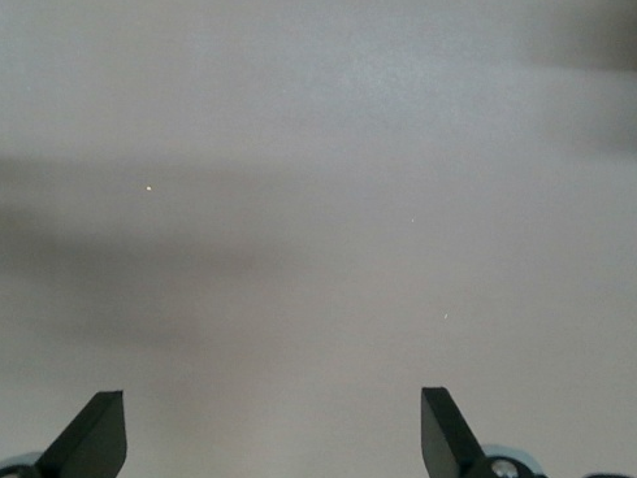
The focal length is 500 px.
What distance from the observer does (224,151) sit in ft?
1.886

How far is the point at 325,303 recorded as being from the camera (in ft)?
2.047

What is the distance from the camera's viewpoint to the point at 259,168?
58.1 cm

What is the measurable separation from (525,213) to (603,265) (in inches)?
4.72

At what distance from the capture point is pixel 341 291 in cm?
62.0

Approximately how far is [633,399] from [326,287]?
42.6 cm

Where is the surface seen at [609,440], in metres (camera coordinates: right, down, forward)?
(0.382, 0.266, 0.679)

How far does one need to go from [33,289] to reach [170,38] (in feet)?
1.143

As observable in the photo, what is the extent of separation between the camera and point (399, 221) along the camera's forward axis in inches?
23.60

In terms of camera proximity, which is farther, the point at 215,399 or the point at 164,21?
the point at 215,399

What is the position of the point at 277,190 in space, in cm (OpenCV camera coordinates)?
(-4.8, -5.8, 58.7)

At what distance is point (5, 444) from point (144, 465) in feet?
0.611

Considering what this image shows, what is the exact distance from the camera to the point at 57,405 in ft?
2.145

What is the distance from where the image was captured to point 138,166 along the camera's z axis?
1.895 feet

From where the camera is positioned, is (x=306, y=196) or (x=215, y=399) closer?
(x=306, y=196)

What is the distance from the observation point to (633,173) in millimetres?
590

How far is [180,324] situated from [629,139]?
57.8 cm

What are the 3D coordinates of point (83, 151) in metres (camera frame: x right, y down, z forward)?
(-0.273, -0.102, 0.572)

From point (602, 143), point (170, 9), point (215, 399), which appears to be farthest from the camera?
point (215, 399)

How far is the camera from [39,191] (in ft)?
1.911

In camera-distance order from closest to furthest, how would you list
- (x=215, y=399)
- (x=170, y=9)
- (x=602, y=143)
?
(x=170, y=9)
(x=602, y=143)
(x=215, y=399)

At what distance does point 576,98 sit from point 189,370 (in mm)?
568

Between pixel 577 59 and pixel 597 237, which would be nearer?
pixel 577 59
